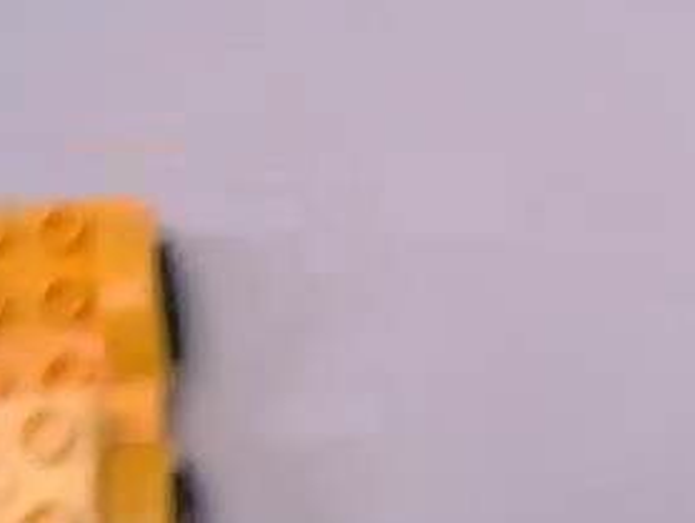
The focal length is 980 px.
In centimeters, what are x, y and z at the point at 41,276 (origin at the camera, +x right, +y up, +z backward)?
(-6.0, -0.3, -19.9)

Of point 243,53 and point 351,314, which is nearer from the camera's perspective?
point 351,314

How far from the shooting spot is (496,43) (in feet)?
0.840

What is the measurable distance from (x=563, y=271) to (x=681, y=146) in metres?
0.049

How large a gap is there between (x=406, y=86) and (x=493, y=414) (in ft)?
0.284

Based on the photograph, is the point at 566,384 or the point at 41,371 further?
the point at 566,384

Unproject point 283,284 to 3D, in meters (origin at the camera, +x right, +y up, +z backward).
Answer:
(-0.014, -0.005, -0.228)

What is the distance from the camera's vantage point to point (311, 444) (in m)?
0.215

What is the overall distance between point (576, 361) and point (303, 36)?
0.355 ft

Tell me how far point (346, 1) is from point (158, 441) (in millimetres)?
130

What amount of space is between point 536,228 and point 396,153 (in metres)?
0.039

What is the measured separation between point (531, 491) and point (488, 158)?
81 millimetres

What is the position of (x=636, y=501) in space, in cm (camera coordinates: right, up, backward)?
(6.3, -5.2, -21.2)

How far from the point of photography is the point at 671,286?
0.231 meters

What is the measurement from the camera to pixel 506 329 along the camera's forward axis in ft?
0.741

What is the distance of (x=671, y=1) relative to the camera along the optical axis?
26.4 centimetres

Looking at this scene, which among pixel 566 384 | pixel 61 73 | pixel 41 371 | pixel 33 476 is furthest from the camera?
pixel 61 73

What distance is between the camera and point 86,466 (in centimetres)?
17.1

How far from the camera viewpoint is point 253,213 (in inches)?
9.24

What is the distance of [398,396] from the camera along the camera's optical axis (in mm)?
219

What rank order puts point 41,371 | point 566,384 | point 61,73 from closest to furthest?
point 41,371, point 566,384, point 61,73

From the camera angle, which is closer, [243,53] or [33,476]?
[33,476]

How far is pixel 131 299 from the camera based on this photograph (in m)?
0.192
